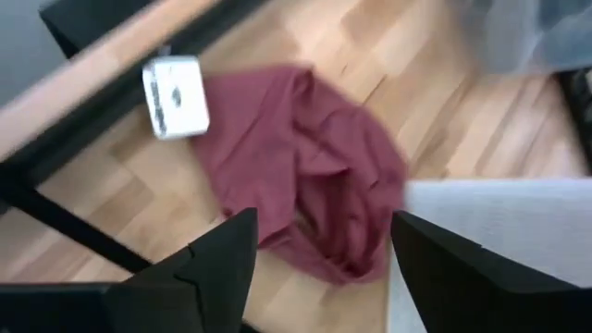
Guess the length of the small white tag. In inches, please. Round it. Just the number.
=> 2
